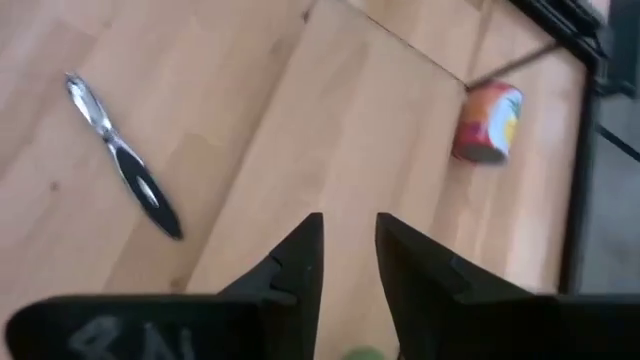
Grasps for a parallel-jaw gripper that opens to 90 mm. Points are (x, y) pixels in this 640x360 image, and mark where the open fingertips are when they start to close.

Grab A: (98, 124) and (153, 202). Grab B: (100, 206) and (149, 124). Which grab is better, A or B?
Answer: B

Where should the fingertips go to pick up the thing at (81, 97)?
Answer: [[102, 172], [150, 148]]

